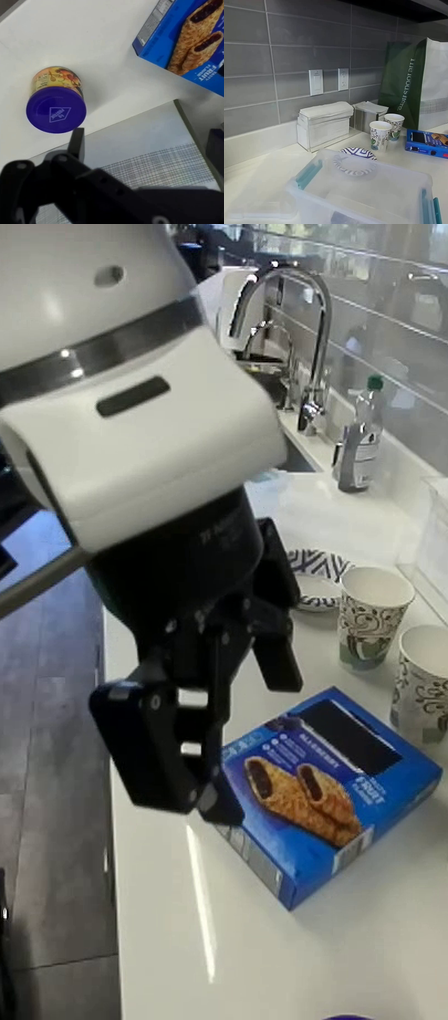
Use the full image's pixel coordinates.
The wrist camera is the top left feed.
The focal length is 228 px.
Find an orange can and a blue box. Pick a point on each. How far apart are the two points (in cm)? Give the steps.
Orange can: pixel (56, 93), depth ≈ 31.7 cm
Blue box: pixel (212, 46), depth ≈ 31.5 cm
Gap across the image ≈ 22.5 cm
Depth gap = 31.7 - 31.5 = 0.2 cm
Straight-line distance = √(gap across the image² + depth gap²) = √(22.5² + 0.2²) = 22.5 cm
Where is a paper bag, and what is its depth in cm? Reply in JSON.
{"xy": [137, 139], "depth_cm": 40.1}
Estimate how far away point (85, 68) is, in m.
0.365
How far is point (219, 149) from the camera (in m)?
0.143
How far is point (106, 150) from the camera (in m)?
0.412
